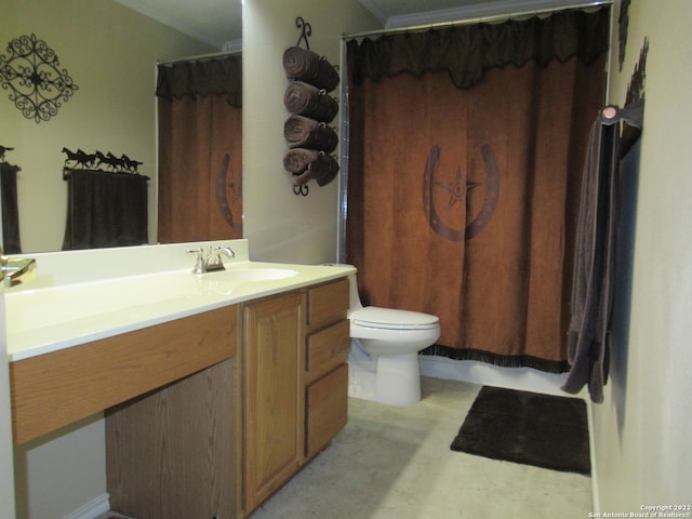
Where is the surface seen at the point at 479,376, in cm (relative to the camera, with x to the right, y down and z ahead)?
(81, 71, 296)

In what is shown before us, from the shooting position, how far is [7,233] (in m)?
1.28

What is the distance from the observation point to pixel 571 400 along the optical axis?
2.69 metres

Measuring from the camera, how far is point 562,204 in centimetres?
258

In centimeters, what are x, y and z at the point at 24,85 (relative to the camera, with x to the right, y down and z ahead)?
(-85, -46, 129)

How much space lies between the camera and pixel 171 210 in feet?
6.01

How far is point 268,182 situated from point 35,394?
5.36 feet

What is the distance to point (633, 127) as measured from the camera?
120 cm

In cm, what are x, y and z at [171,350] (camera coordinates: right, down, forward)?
(-41, 22, 116)

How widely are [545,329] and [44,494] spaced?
2.35 metres

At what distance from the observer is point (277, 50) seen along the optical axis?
2348 millimetres

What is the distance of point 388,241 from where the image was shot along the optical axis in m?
2.96

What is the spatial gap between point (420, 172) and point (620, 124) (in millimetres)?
1590

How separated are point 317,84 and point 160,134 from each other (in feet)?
3.41

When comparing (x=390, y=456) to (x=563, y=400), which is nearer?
(x=390, y=456)

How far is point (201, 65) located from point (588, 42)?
193cm

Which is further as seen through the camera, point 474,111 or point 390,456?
point 474,111

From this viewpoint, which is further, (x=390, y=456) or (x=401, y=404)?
(x=401, y=404)

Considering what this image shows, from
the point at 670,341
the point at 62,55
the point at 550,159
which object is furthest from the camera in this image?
the point at 550,159

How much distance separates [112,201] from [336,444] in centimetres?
137

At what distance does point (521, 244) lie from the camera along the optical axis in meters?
2.68

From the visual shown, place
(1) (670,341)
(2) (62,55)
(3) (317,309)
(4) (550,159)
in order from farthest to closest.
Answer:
(4) (550,159) > (3) (317,309) > (2) (62,55) > (1) (670,341)

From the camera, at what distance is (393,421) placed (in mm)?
2436
